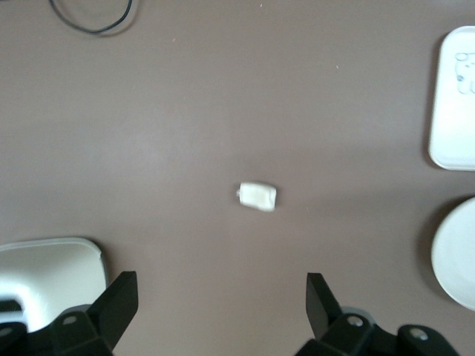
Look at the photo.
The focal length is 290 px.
How long is the bun physically? A rough figure will do. 0.07 m
I want to know how far the bun is from the camera. A rough figure will do. 0.48 m
For the bun, is its width over 0.06 m? Answer yes or no. No
